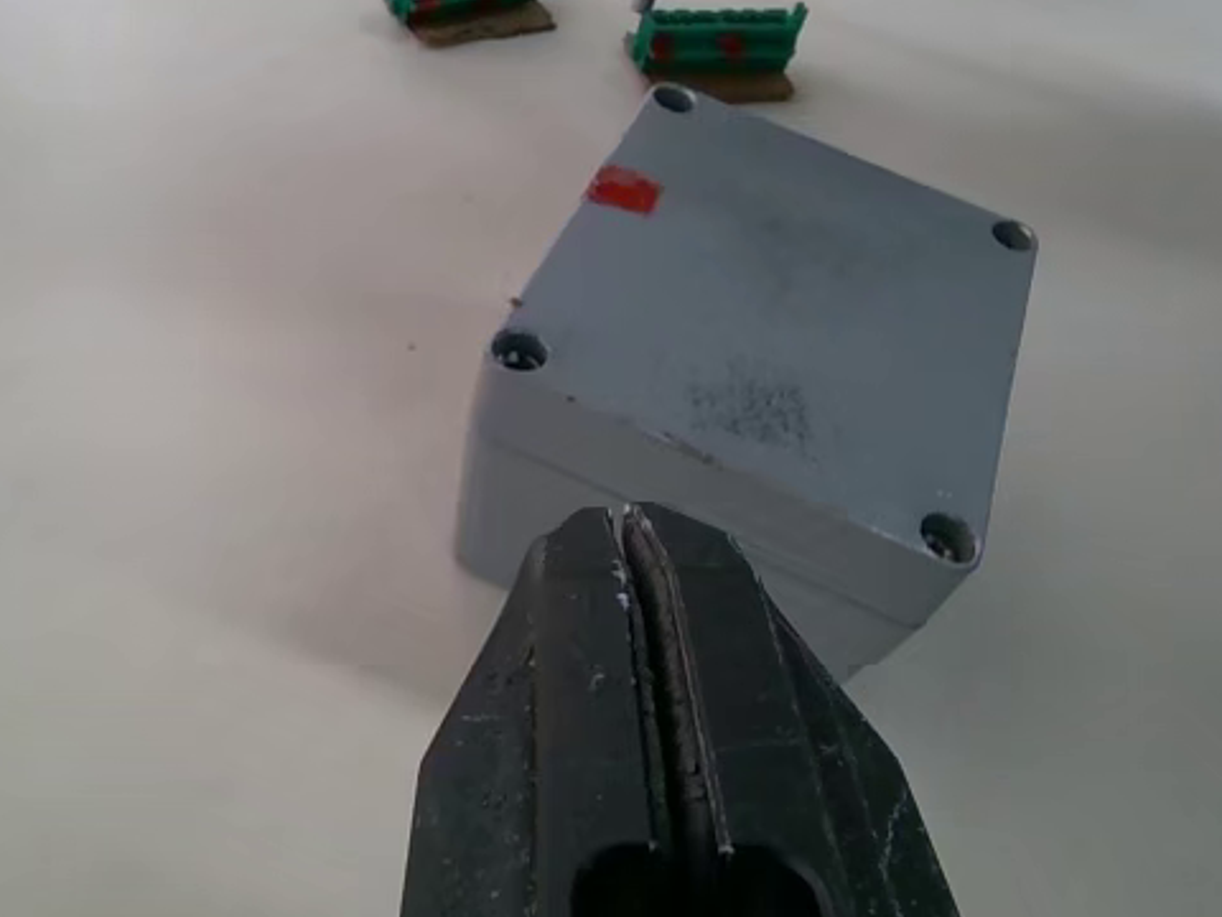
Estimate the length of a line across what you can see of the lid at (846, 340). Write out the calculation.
Physical span ≈ 6.7 cm
Opposite edges: (569, 227), (1008, 406)
Span in the image = √((1008 − 569)² + (406 − 227)²) = 474 px
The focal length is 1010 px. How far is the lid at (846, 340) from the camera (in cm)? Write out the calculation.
Depth = focal length × physical span ÷ span in the image = 1010 × 6.7 ÷ 474 = 14.3 cm
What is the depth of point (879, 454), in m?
0.130
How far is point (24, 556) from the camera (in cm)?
15.5
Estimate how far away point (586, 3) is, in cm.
27.6
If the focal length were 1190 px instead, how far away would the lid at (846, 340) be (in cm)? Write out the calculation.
Depth = focal length × physical span ÷ span in the image = 1190 × 6.7 ÷ 474 = 16.8 cm
